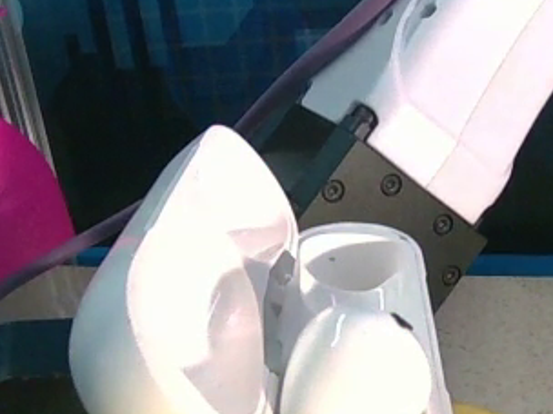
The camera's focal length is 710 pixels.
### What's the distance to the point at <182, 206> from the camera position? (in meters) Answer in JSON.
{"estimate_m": 0.080}

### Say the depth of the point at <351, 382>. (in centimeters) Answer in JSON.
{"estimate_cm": 6.8}

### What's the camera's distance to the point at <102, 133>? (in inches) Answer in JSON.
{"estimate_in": 33.5}

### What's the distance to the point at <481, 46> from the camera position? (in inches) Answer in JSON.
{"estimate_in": 7.8}

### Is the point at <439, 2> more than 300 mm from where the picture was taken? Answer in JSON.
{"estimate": false}

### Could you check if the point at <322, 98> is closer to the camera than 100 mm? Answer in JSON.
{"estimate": false}

